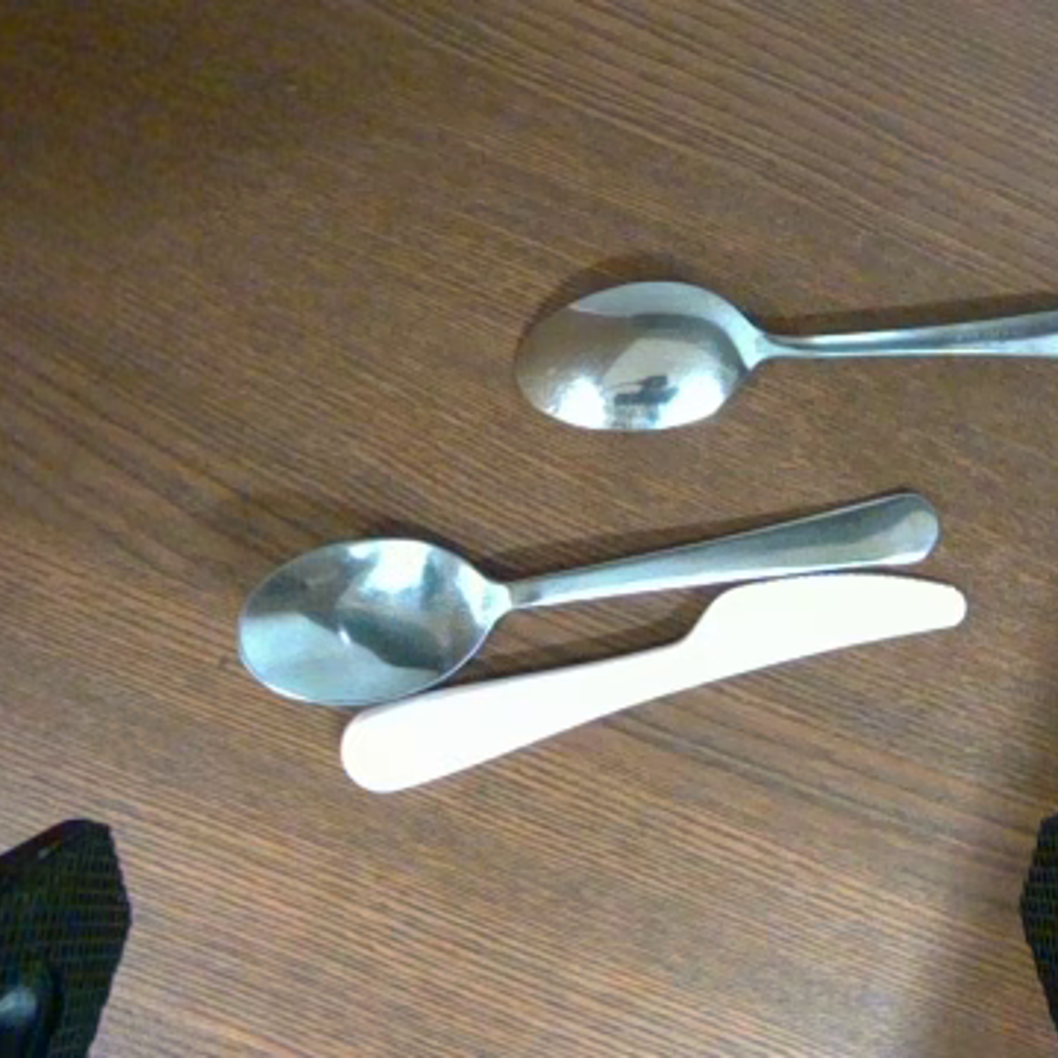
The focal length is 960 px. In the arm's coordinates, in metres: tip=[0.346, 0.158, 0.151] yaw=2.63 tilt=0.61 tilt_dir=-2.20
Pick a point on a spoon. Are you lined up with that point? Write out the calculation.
Spoon: pixel (633, 362)
Going straight down, the gripper lands at: (528, 748)
Error right in the image ≈ 0.027 m
Error up in the image ≈ 0.105 m
Image right, in the arm's axes = (cos(yaw), sin(yaw)) = (cos(2.63), sin(2.63)) = (-0.872, 0.490)
Image up, in the arm's axes = (-sin(yaw), cos(yaw)) = (-0.490, -0.872)
Move = error right × image right + error up × image up = 0.027 × (-0.872, 0.490) + 0.105 × (-0.490, -0.872) = (-0.075, -0.078) m
New position = tip + move = (0.346, 0.158) + (-0.075, -0.078) = (0.271, 0.080) m
Length of the move = √((-0.075)² + (-0.078)²) = 0.108 m
Lined up (within 0.02 m)? 0.108 ≥ 0.02, so no
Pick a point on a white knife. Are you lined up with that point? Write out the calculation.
White knife: pixel (424, 736)
Going straight down, the gripper lands at: (528, 748)
Error right in the image ≈ -0.027 m
Error up in the image ≈ 0.003 m
Image right, in the arm's axes = (cos(yaw), sin(yaw)) = (cos(2.63), sin(2.63)) = (-0.872, 0.490)
Image up, in the arm's axes = (-sin(yaw), cos(yaw)) = (-0.490, -0.872)
Move = error right × image right + error up × image up = -0.027 × (-0.872, 0.490) + 0.003 × (-0.490, -0.872) = (0.022, -0.016) m
New position = tip + move = (0.346, 0.158) + (0.022, -0.016) = (0.368, 0.142) m
Length of the move = √(0.022² + (-0.016)²) = 0.027 m
Lined up (within 0.02 m)? 0.027 ≥ 0.02, so no
